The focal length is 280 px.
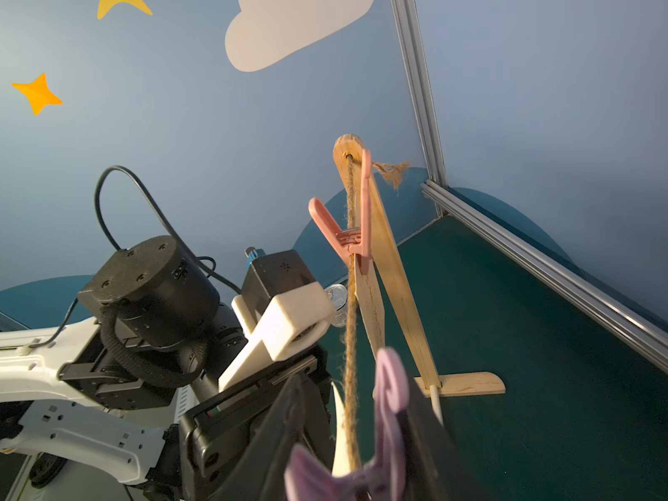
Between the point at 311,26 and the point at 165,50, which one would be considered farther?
the point at 311,26

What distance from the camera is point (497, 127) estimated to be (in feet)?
1.59

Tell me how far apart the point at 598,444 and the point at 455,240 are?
0.42 metres

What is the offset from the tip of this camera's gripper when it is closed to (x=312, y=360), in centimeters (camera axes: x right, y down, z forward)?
(-1.8, 2.4, 9.8)

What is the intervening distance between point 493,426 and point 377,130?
0.57 meters

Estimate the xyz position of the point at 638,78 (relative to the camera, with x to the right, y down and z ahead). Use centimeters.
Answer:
(32.9, -17.3, 28.1)

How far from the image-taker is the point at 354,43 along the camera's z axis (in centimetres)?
53.1

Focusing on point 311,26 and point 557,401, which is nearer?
point 557,401

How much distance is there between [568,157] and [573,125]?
47 mm

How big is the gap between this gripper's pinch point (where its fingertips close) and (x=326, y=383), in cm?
10.2

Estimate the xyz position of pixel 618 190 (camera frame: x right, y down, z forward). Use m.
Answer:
(0.380, -0.075, 0.357)

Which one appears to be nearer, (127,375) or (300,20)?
(127,375)

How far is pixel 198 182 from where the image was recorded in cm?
57.4

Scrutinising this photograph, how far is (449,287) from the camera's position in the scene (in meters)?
0.62

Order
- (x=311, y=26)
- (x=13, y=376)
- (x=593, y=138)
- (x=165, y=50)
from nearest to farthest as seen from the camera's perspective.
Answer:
1. (x=13, y=376)
2. (x=593, y=138)
3. (x=165, y=50)
4. (x=311, y=26)

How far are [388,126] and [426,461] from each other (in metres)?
0.66

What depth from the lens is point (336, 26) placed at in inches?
20.05

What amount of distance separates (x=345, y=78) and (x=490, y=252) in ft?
1.59

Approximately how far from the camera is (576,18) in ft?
0.99

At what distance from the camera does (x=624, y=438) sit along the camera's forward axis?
37.8cm

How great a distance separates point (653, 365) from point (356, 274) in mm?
544

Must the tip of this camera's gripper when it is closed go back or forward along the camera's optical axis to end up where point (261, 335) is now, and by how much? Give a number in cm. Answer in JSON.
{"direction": "forward", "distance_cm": 5.6}

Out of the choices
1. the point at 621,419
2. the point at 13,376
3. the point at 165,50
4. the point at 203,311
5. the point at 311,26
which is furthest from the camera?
the point at 311,26

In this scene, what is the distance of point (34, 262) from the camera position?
55.9 cm

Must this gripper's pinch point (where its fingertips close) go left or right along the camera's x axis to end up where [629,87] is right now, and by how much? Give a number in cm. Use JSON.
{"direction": "right", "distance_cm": 32.6}

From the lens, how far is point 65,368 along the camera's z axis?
241mm

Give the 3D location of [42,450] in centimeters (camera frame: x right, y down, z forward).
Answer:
(-37.2, 23.8, 38.5)
